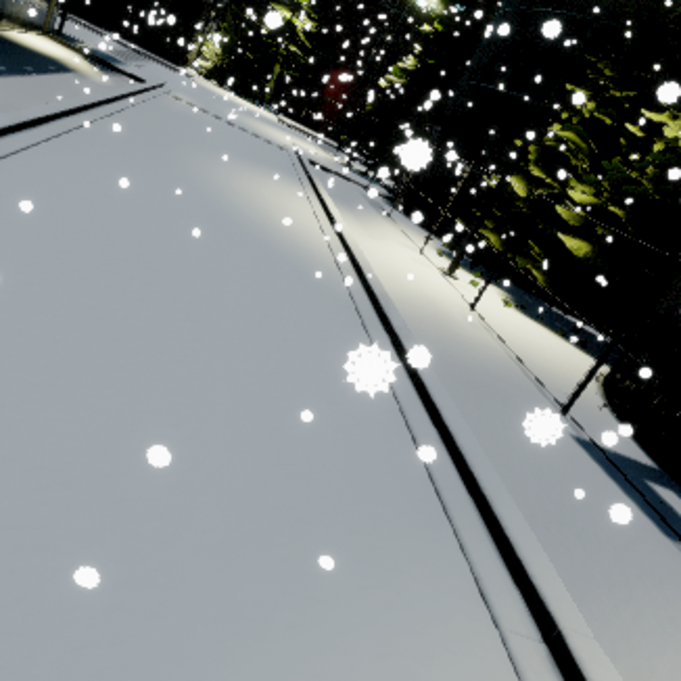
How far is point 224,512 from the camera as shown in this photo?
16.5 ft

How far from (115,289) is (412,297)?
907cm

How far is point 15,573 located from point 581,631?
4.35m

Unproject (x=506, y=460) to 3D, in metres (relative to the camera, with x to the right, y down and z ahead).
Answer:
(2.20, 1.64, 9.52)

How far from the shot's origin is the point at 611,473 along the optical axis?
10.5 meters

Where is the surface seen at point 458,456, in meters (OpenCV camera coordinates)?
(1.30, 1.32, 7.90)

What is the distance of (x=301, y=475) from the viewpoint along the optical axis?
20.1 feet

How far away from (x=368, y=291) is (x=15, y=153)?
6.96 metres

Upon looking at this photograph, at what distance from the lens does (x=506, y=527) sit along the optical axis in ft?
21.7

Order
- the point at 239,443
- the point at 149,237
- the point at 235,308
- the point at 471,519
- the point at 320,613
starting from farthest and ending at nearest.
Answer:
the point at 149,237, the point at 235,308, the point at 471,519, the point at 239,443, the point at 320,613

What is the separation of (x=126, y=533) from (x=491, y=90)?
27080mm

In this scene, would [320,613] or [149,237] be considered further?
[149,237]

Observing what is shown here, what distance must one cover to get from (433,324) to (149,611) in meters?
11.1

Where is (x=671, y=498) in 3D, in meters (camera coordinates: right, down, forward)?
(4.91, 2.38, 10.88)

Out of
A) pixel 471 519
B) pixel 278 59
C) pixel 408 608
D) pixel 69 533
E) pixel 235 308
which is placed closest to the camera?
pixel 69 533

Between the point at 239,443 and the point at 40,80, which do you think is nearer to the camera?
the point at 239,443

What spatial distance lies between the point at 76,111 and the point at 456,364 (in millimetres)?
11025

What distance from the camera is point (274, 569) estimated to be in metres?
4.75

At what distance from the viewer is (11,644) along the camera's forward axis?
3171 millimetres

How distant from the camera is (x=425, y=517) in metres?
6.60

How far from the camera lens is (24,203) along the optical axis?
23.3 feet

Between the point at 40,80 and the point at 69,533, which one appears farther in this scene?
the point at 40,80

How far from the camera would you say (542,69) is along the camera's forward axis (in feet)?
85.2
